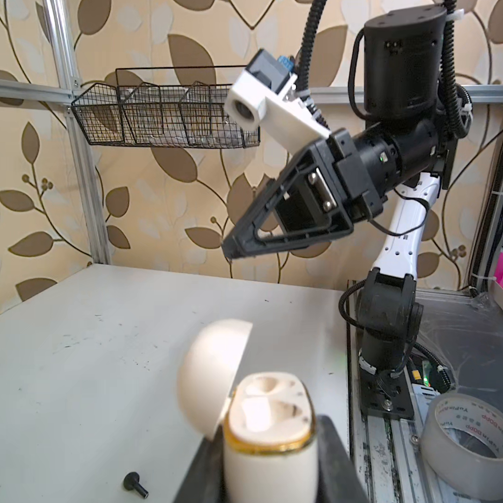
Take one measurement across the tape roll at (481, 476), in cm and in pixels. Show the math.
Physical span ≈ 10.2 cm
Opposite edges: (450, 485), (491, 406)
Span in pixels = √((491 − 450)² + (485 − 406)²) = 89 px
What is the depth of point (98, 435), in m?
0.393
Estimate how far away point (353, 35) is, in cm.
63.4
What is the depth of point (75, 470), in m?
0.352
